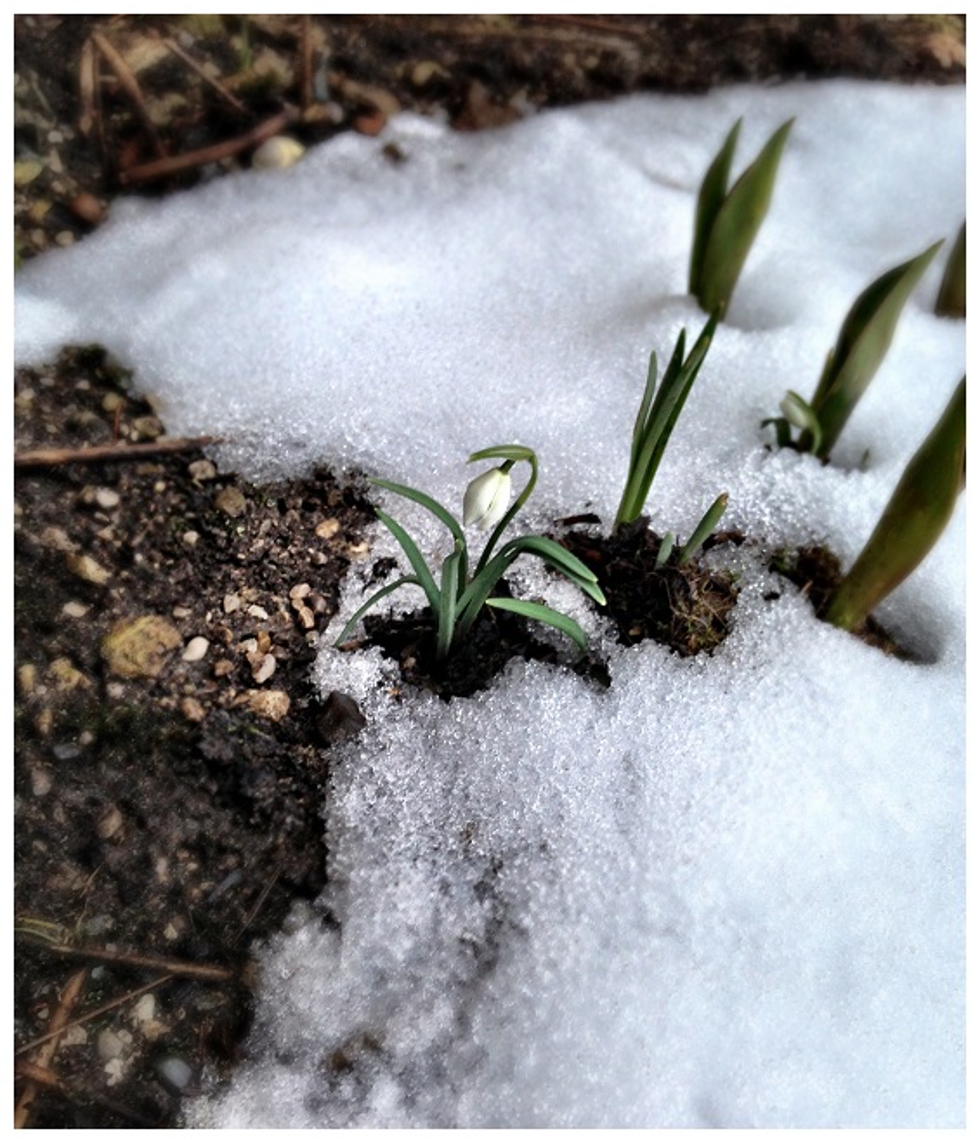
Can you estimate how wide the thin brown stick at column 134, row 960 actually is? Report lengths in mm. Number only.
5
